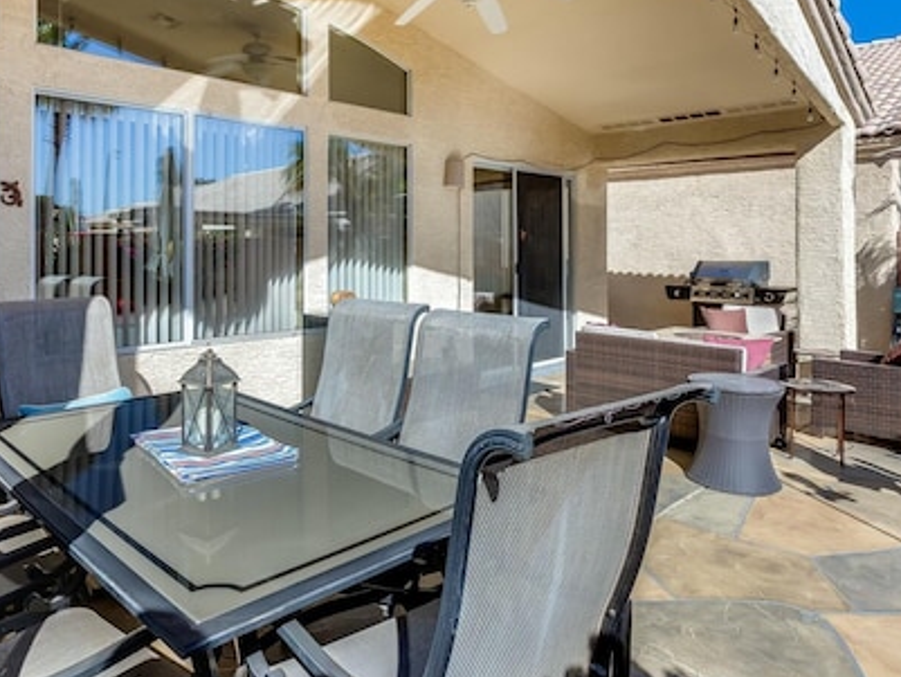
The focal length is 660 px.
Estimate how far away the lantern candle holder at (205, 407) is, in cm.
217.6
